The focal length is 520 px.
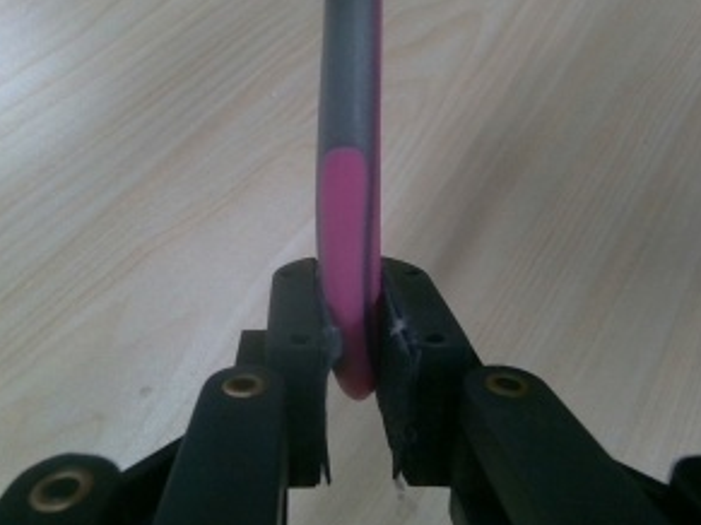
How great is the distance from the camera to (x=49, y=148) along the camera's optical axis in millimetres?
190

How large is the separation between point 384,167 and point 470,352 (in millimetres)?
139

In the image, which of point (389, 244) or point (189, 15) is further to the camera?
point (189, 15)

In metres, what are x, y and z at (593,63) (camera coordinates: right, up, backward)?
(0.111, 0.091, -0.253)

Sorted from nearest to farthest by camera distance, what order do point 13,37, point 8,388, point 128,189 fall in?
point 8,388, point 128,189, point 13,37

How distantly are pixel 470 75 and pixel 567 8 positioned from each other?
7.5 centimetres

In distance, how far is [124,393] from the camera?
0.15 m

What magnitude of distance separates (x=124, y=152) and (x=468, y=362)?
166mm

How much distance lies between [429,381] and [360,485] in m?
0.09

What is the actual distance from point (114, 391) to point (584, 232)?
0.18 m

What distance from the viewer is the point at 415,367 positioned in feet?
0.25

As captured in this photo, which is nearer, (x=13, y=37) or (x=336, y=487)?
(x=336, y=487)

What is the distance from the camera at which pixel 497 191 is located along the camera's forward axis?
210 millimetres

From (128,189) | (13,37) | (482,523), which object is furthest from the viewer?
(13,37)

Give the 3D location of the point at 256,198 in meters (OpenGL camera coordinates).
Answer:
(-0.035, 0.024, -0.193)

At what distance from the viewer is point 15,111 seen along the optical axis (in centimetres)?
19.5

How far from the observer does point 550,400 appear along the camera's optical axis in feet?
0.23

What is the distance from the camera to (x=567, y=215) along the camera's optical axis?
0.21 meters

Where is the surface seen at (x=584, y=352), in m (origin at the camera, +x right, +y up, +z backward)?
(0.078, -0.030, -0.183)

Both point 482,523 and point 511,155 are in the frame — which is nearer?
point 482,523

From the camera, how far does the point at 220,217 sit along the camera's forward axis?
187mm

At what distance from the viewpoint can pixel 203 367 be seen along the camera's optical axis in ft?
0.53

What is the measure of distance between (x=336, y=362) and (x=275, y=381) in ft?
0.07
